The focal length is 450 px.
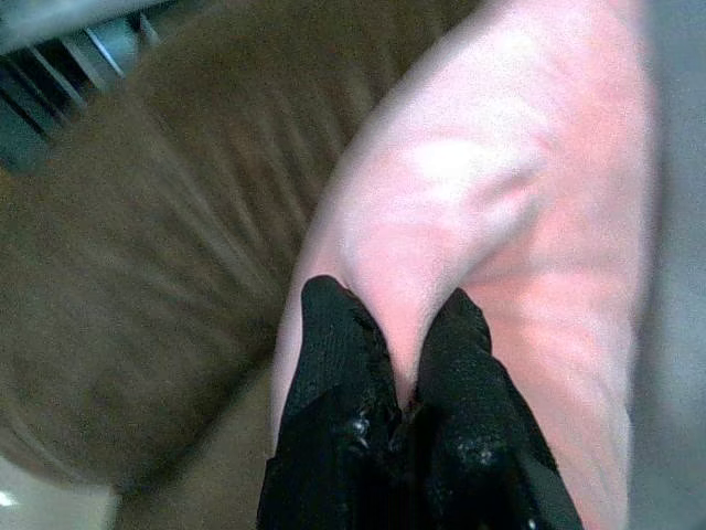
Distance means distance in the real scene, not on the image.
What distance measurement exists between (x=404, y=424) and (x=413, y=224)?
4.0 cm

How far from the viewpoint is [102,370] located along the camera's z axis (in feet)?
1.410

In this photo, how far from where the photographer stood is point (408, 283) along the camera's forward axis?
0.251 ft

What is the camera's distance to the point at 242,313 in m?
0.498

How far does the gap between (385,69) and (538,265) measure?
11.98 inches

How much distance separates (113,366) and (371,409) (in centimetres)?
45.0

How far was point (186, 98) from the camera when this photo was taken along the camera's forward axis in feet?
1.375

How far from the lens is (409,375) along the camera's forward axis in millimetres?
69

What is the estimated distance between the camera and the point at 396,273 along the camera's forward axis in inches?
3.10

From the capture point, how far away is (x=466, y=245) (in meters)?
0.092

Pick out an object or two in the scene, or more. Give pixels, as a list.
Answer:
- pink pillow (519, 221)

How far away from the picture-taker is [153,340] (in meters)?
0.456

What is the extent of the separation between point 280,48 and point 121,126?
0.557ft

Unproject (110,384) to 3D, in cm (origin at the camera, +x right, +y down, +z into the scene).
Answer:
(-23.5, 12.0, 43.6)

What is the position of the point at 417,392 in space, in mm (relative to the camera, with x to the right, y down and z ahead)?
(10, 20, 67)
